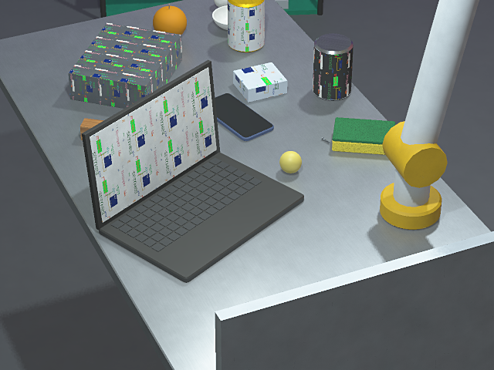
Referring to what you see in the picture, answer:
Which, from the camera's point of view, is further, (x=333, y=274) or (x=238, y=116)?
(x=238, y=116)

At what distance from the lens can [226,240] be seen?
2572mm

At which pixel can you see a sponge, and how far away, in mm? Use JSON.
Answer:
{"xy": [360, 135], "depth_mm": 2797}

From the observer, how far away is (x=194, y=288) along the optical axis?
8.170 ft

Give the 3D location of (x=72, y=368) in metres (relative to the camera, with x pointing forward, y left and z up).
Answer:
(3.392, 0.385, -0.404)

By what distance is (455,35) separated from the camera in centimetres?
243.2

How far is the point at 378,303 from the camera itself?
6.963ft

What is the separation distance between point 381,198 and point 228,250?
285mm

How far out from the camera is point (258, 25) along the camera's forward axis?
3.057m

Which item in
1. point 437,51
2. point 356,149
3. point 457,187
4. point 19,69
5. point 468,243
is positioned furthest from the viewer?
point 457,187

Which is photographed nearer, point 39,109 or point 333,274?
point 333,274

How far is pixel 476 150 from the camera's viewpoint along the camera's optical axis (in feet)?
13.356

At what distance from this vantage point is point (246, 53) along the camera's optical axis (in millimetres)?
3083

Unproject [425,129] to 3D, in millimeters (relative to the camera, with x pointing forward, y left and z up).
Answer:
(2523, -293, 92)

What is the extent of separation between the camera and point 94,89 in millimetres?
2914

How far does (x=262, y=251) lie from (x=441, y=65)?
1.410 ft

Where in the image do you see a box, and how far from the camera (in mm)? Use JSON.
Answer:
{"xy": [124, 65], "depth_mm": 2931}

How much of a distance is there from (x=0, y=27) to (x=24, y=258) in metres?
1.119

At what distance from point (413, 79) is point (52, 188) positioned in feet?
3.601
